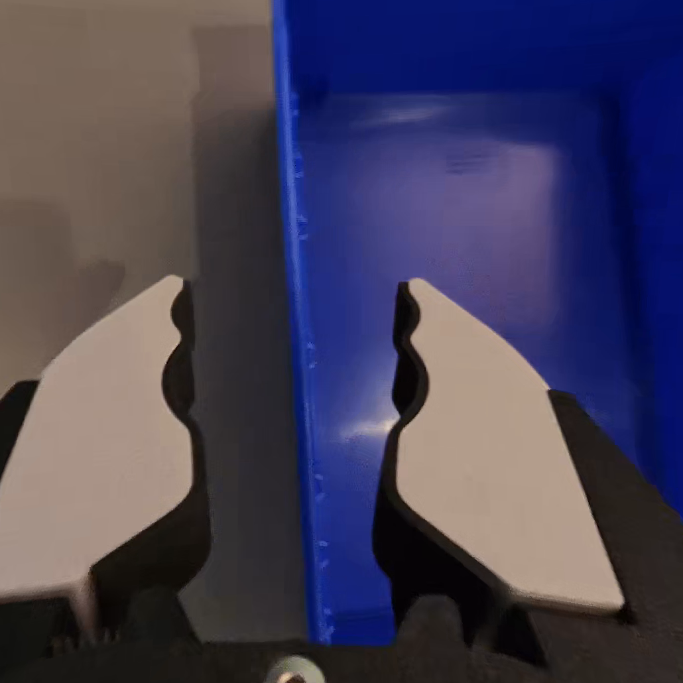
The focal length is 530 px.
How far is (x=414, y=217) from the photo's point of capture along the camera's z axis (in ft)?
0.92

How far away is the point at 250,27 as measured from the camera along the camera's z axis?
0.27 meters

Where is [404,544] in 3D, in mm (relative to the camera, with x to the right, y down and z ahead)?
(8, 27, 74)

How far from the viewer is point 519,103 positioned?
0.953ft

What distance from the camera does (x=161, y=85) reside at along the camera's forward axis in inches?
10.15

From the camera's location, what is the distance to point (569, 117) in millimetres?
295

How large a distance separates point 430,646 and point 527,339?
24.7 centimetres

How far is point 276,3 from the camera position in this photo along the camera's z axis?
6.84 inches

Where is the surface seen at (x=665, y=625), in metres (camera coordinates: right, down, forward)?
(0.035, 0.031, 0.064)

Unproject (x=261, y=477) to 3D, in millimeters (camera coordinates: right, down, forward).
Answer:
(-42, 67, 264)

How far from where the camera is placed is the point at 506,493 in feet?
0.25

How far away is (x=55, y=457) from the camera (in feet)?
0.24

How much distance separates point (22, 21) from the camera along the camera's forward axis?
0.806ft
